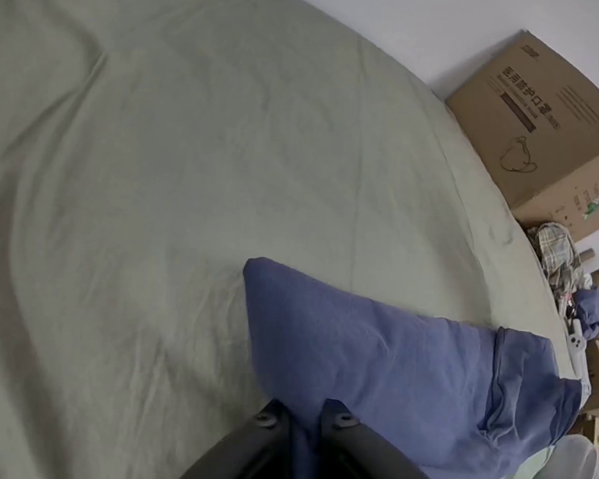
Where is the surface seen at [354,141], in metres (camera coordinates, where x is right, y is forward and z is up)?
(0.070, 0.375, 0.130)

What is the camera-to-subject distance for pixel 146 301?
0.153 meters

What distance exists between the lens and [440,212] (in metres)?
0.419

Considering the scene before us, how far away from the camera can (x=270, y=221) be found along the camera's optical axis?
0.233 metres

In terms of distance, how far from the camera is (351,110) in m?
0.422

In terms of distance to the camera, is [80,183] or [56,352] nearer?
[56,352]

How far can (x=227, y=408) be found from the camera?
5.69 inches

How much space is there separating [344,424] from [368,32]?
1.106m

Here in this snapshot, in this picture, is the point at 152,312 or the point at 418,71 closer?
the point at 152,312

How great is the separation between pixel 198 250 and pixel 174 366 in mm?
76

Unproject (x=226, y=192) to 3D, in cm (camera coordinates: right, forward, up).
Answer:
(-5.7, 22.6, 3.7)

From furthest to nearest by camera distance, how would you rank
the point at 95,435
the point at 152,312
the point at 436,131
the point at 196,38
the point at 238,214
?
the point at 436,131, the point at 196,38, the point at 238,214, the point at 152,312, the point at 95,435

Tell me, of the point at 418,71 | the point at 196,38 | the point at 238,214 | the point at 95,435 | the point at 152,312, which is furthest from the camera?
the point at 418,71

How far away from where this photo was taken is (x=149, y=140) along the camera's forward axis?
0.212m

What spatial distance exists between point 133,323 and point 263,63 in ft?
1.195

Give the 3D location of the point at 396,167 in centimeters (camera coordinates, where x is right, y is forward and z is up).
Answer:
(13.8, 40.6, 10.6)

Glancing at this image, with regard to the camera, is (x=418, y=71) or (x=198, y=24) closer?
(x=198, y=24)

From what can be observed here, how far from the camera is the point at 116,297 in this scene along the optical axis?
145 mm

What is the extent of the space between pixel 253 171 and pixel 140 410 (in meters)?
0.200

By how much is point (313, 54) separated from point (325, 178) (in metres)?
0.326

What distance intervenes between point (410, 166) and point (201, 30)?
368 millimetres

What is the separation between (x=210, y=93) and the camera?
276 mm

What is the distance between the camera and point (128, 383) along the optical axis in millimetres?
125
